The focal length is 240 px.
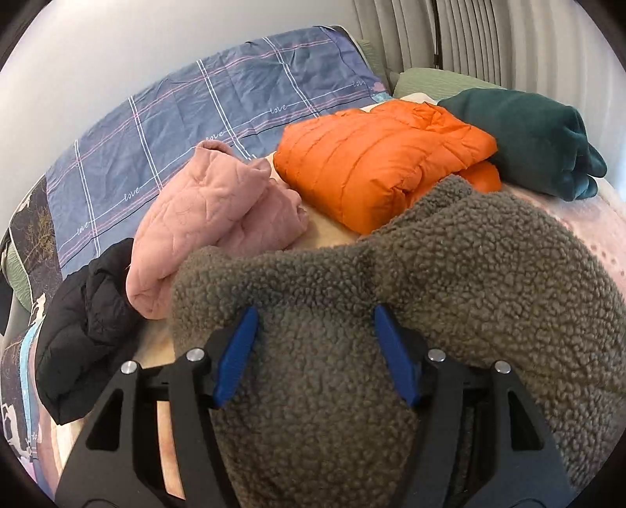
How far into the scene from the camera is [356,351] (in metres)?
0.102

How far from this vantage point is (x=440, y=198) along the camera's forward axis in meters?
0.152

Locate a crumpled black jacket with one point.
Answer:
(86, 328)

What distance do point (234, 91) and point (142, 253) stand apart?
784 mm

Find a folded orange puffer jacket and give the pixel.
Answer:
(375, 164)

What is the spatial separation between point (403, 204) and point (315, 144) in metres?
0.163

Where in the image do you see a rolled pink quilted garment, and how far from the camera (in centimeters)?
[211,219], 21.6 centimeters

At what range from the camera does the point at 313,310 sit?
11.9 cm

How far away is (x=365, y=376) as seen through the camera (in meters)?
0.092

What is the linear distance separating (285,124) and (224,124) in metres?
0.216

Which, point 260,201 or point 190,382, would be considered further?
point 260,201

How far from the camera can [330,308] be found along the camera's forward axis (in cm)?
11.8

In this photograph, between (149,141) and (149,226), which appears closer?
(149,226)

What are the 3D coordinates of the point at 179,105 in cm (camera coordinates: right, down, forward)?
(-49.3, -52.6, 66.6)

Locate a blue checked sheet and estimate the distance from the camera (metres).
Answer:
[195, 117], 0.693 metres

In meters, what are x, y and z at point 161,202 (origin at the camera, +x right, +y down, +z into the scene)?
(-0.175, -0.053, 0.233)

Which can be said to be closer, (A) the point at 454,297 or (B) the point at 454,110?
(A) the point at 454,297

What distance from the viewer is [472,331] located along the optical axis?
3.35 inches

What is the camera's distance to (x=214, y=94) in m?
0.697

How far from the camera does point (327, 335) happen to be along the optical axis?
4.29 inches

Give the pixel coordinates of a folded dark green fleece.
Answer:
(535, 137)

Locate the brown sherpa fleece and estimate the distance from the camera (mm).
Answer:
[410, 312], 110 mm

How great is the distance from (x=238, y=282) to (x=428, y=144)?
0.702 ft
